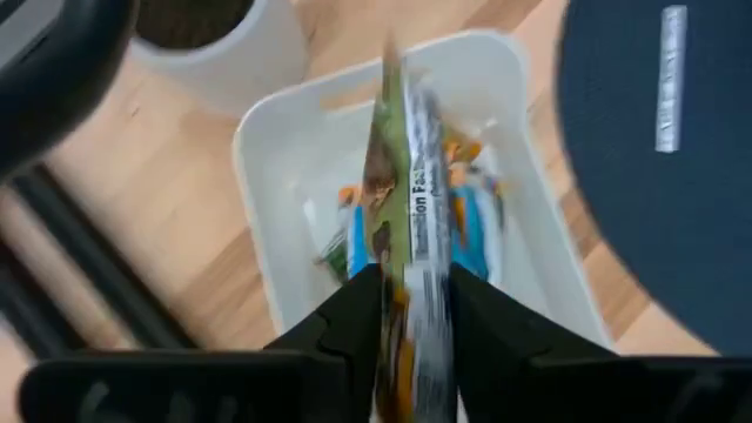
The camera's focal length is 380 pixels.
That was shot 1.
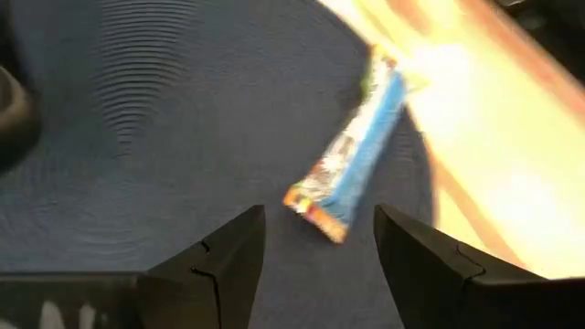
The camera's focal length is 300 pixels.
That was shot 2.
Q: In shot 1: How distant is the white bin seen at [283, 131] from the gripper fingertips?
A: About 129 mm.
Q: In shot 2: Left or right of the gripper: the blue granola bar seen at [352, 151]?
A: Right.
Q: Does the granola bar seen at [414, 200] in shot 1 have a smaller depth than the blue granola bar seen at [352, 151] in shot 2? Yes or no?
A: Yes.
